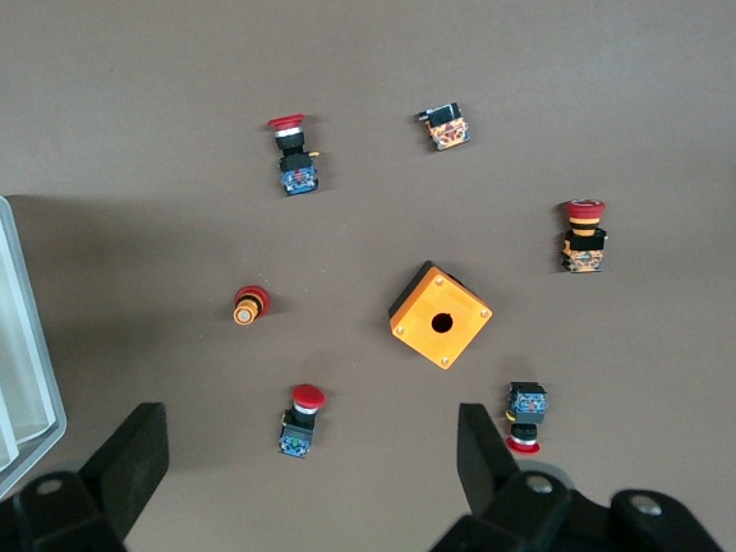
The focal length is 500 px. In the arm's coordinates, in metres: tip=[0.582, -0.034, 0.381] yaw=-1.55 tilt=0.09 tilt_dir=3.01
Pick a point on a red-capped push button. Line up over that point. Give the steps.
Red-capped push button: pixel (300, 421)
Going straight down, the gripper lands at: (349, 246)
Gap right in the picture ≈ -0.059 m
Gap up in the picture ≈ -0.200 m
Picture right, in the arm's axes = (cos(yaw), sin(yaw)) = (cos(-1.55), sin(-1.55)) = (0.021, -1.000)
Picture up, in the arm's axes = (-sin(yaw), cos(yaw)) = (1.000, 0.021)
Move = gap right × picture right + gap up × picture up = -0.059 × (0.021, -1.000) + (-0.200) × (1.000, 0.021) = (-0.201, 0.055) m
Target = tip + move = (0.582, -0.034) + (-0.201, 0.055) = (0.381, 0.021) m
Length of the move = √((-0.201)² + 0.055²) = 0.208 m
Lined up to begin with (within 0.02 m)? 0.208 ≥ 0.02, so no
